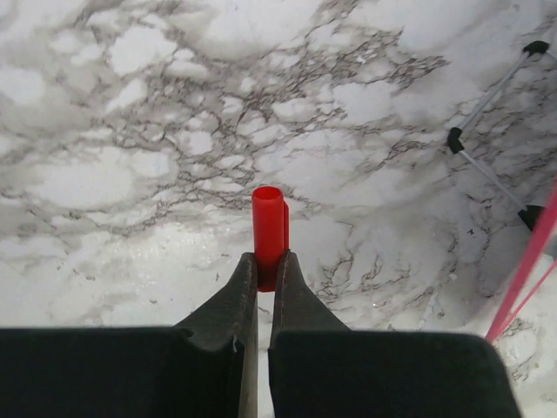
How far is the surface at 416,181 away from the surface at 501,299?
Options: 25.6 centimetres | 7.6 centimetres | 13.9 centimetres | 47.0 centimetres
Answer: 13.9 centimetres
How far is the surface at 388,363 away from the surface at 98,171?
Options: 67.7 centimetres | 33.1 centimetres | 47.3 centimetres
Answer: 33.1 centimetres
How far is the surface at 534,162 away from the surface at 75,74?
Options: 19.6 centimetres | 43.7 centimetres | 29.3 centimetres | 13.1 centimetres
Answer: 43.7 centimetres
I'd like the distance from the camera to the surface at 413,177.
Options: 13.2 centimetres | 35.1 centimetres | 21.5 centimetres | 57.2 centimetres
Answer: 35.1 centimetres
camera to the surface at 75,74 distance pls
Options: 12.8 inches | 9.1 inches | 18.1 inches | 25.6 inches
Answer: 12.8 inches
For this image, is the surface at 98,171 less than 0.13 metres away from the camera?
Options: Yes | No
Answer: No
